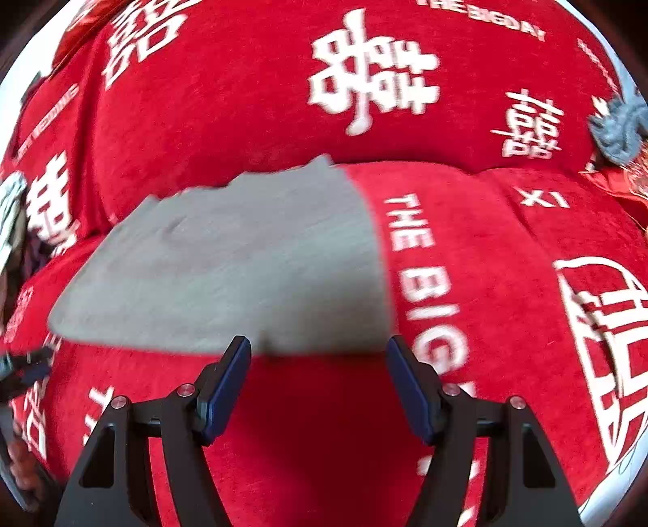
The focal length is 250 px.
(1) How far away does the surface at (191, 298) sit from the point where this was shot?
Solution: approximately 7.7 in
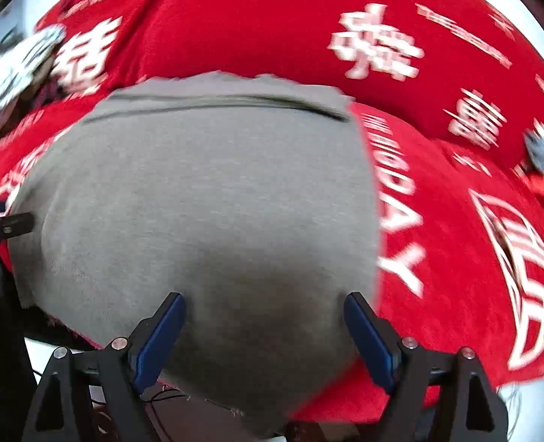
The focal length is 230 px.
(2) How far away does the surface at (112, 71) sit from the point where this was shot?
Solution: approximately 17.7 in
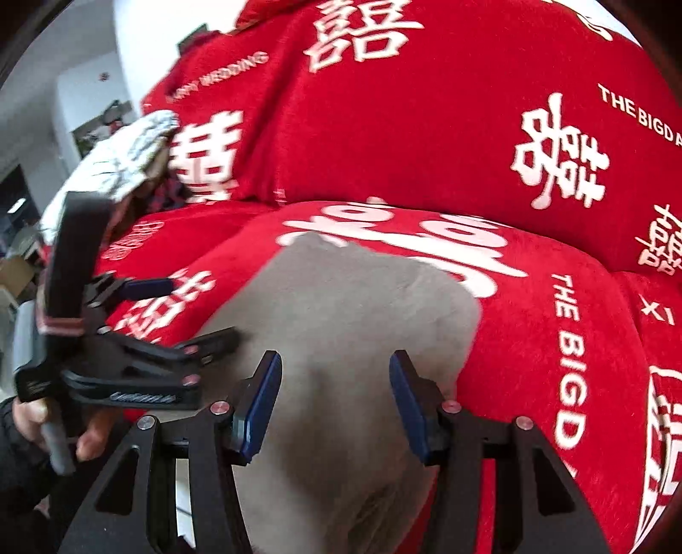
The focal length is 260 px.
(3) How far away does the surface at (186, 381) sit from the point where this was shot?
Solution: approximately 4.4 in
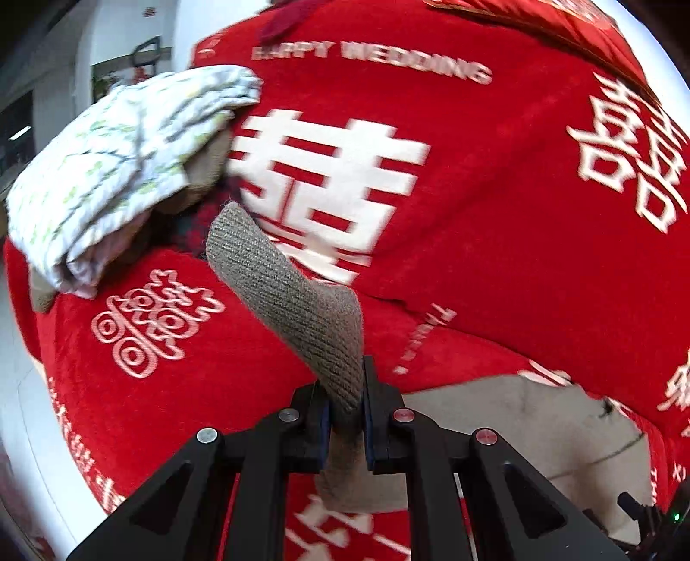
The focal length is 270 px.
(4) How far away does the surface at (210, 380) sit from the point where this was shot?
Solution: approximately 10.0 in
